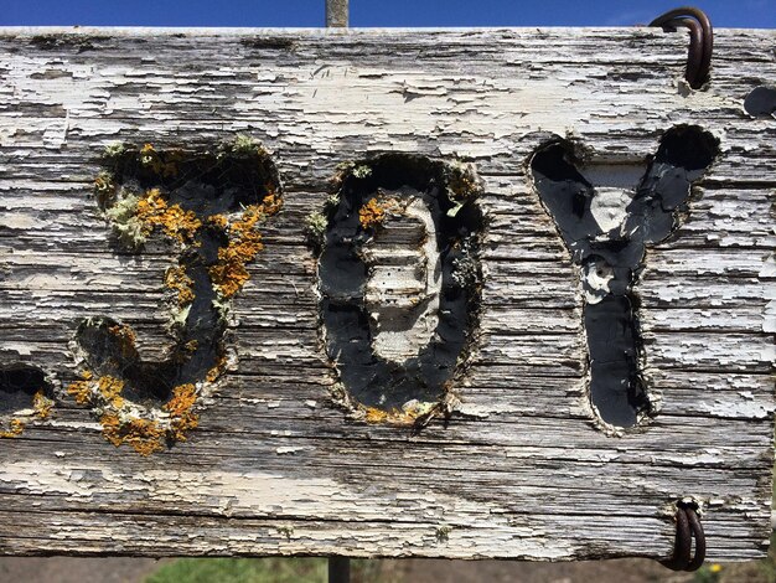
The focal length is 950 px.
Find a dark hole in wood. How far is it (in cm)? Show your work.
Pixel: (620, 256)
Endpoints: (603, 419), (667, 132)
Size in pixels = √((667 - 603)² + (419 - 132)²) = 294 px
Actual size ≈ 8.4 cm
Distance = focal length · actual size / size in pixels = 950 · 8.4 / 294 = 27.1 cm
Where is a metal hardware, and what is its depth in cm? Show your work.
Pixel: (694, 41)
Endpoints: (681, 8), (705, 81)
Size in pixels = √((705 - 681)² + (81 - 8)²) = 77 px
Actual size ≈ 2.2 cm
Distance = focal length · actual size / size in pixels = 950 · 2.2 / 77 = 27.1 cm
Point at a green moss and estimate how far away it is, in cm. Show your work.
Pixel: (127, 221)
Endpoints: (119, 197), (135, 248)
Size in pixels = √((135 - 119)² + (248 - 197)²) = 53 px
Actual size ≈ 1.5 cm
Distance = focal length · actual size / size in pixels = 950 · 1.5 / 53 = 26.9 cm
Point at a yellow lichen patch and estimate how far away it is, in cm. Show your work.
Pixel: (242, 247)
Endpoints: (220, 292), (269, 194)
Size in pixels = √((269 - 220)² + (292 - 194)²) = 110 px
Actual size ≈ 3.1 cm
Distance = focal length · actual size / size in pixels = 950 · 3.1 / 110 = 26.8 cm
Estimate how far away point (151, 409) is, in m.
0.273
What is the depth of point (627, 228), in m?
0.269
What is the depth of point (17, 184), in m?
0.269
